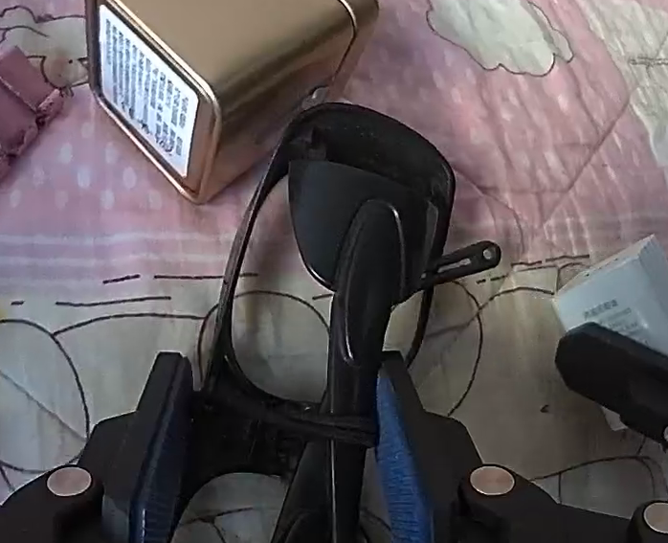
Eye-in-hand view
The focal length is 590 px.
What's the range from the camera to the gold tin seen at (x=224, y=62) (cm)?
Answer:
10.7 cm or so.
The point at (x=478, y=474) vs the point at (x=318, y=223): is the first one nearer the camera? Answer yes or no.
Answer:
yes
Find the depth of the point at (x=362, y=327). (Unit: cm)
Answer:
Looks like 11.6 cm.
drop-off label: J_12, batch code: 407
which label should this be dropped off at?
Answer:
it should be dropped off at J_12.
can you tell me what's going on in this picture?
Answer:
a gripper with blue pads is around a black plastic object with a looped frame, over a patterned pink and cream cloth with a gold tin and a small white box nearby.
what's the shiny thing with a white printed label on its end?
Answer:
it's a gold metal tin.
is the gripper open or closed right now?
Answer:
partly open, around something black
